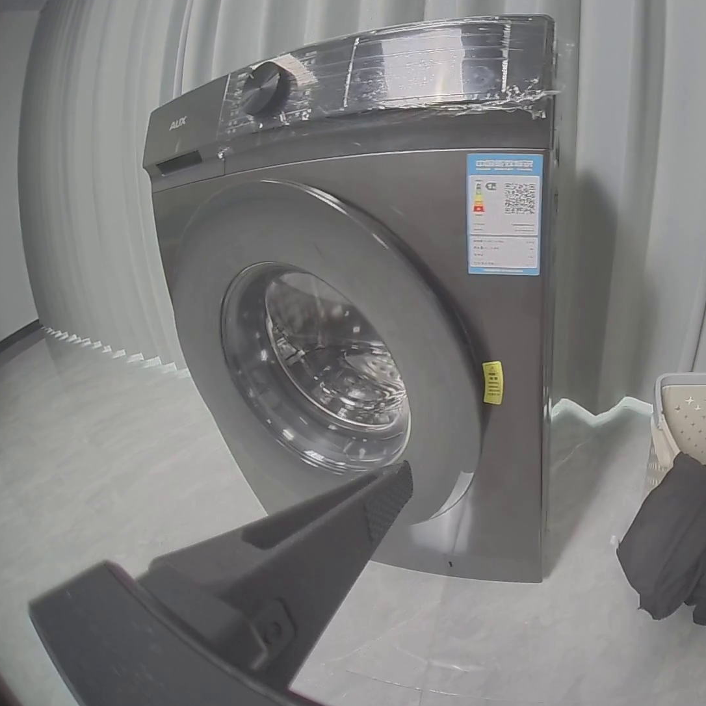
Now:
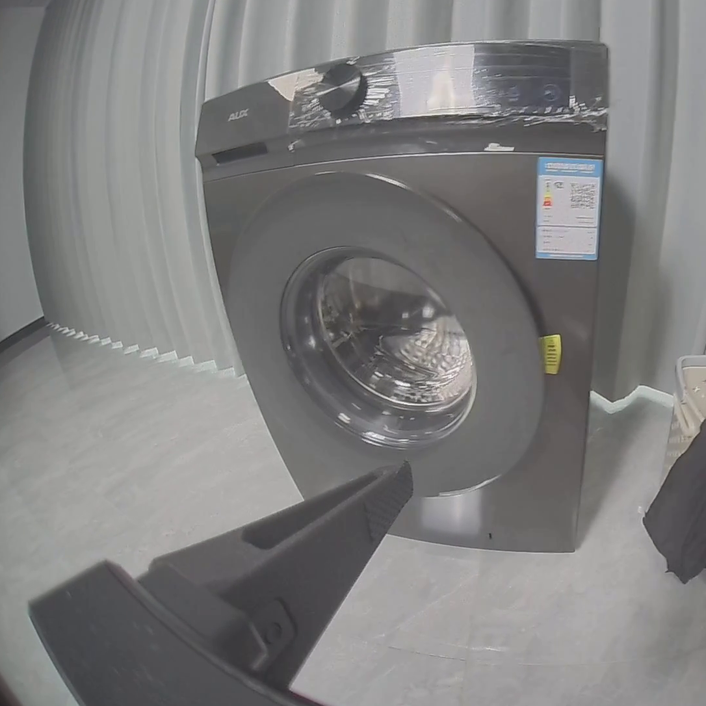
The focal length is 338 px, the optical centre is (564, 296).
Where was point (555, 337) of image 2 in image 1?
[496, 364]
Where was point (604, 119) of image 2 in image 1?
[543, 105]
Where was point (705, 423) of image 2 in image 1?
[680, 456]
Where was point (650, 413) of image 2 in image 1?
[635, 427]
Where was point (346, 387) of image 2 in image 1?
[295, 403]
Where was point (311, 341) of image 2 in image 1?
[263, 355]
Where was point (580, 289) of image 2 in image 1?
[523, 309]
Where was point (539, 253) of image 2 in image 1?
[472, 268]
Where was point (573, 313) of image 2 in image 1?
[514, 336]
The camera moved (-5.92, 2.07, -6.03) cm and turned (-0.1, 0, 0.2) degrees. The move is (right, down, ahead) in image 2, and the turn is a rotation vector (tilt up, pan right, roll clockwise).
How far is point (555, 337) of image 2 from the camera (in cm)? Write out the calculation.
Match in image 1: (496, 364)
Lens distortion: small
With the camera's turn undone = (496, 364) rotated by (0.1, 0, -0.2) degrees = (496, 364)
Shift in x = 496 - 555 = -59 px
Pixels from centre = 496 - 564 = -68 px
Depth = (focal length * move right - pixels from centre * move ahead) / shift = (338 * (-5.92) - (-68) * (-6.03)) / (-59) = (-2000.96 - 410.04) / (-59) = -2411 / (-59) = 40.9 cm
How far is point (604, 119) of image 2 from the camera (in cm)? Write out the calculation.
Match in image 1: (543, 105)
Lens distortion: too large to triangulate
Estimated depth: about 32.1 cm
